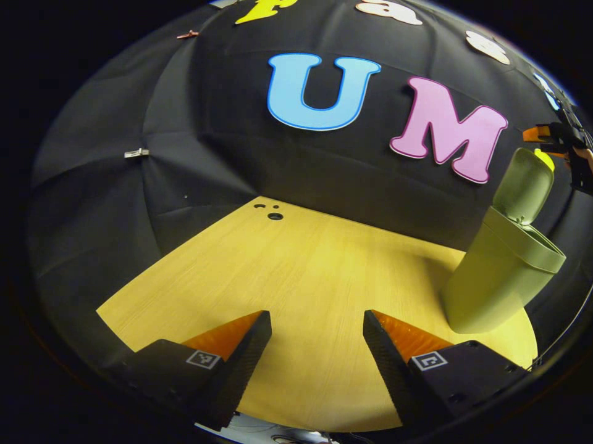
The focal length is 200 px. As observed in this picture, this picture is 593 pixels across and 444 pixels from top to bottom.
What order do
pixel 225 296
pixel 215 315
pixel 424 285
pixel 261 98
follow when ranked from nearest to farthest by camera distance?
pixel 215 315 < pixel 225 296 < pixel 424 285 < pixel 261 98

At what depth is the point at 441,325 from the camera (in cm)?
28.7

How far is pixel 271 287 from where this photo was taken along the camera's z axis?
1.202 feet

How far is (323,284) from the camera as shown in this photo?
0.40 m

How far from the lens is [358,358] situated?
0.754 feet

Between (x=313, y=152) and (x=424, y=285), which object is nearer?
(x=424, y=285)

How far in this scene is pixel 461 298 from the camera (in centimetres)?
27.2

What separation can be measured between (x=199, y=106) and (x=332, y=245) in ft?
2.29

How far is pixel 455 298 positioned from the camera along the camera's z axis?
296 mm

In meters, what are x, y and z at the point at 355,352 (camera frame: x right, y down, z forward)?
(0.088, 0.239, 0.242)

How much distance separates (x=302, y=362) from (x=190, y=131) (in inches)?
30.56

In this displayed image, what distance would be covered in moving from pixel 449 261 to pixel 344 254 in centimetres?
40.4

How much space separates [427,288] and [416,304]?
0.09 meters

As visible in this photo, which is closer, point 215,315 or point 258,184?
point 215,315

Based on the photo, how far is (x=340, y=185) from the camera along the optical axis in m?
0.60

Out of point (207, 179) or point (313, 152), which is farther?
point (207, 179)

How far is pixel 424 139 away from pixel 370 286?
47.3cm

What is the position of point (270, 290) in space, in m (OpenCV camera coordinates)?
(-0.053, 0.150, 0.358)

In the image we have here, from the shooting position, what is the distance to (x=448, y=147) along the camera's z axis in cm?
40.0

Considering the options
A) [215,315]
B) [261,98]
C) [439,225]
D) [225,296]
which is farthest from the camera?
[439,225]

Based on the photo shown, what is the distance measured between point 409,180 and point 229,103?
25.17 inches

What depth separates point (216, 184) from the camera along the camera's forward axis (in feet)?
2.21

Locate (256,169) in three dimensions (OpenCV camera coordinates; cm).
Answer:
(-14.3, -20.5, 65.6)
